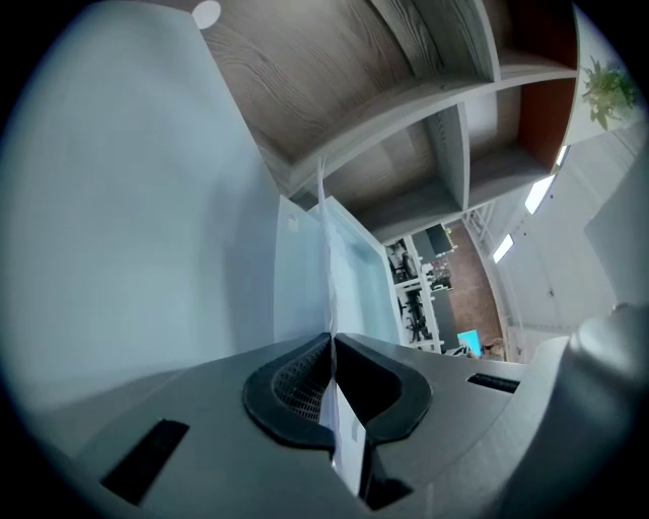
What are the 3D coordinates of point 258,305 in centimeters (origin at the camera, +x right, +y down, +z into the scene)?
(-6.8, 4.5, 13.9)

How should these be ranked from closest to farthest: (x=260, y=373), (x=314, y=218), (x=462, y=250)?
1. (x=260, y=373)
2. (x=314, y=218)
3. (x=462, y=250)

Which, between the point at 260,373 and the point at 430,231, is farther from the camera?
the point at 430,231

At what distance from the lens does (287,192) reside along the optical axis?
0.237 meters

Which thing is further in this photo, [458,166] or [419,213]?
[419,213]

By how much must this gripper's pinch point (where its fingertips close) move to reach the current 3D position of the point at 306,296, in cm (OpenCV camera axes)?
(-3.6, -0.4, 8.9)

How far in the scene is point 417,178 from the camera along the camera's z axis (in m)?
0.349

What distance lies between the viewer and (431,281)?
2.038m

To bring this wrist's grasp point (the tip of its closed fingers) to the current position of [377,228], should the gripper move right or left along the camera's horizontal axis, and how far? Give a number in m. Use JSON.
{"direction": "right", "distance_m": 0.129}

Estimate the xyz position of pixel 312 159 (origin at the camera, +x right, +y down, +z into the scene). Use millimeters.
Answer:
(-25, -166, 229)

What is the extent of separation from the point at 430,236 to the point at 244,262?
104.11 inches

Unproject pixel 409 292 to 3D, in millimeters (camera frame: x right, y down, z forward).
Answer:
(1546, 633, 2709)

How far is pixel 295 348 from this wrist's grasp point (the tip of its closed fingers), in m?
0.039

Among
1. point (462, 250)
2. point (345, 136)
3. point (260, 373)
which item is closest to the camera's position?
point (260, 373)

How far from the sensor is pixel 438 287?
189.9 cm

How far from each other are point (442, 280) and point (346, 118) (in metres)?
2.593

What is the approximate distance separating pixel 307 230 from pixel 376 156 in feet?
0.776

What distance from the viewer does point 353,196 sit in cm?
40.0

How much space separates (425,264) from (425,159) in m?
2.148

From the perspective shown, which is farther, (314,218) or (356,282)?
(356,282)

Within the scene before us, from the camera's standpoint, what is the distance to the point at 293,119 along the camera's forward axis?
8.69 inches

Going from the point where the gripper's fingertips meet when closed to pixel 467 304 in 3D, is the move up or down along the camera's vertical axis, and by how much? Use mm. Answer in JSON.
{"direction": "down", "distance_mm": 1184}

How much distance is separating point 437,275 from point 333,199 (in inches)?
98.36

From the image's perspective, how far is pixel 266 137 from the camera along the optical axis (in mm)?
241

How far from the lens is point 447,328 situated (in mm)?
1620

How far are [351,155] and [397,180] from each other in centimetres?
24.8

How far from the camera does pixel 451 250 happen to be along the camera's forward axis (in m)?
1.912
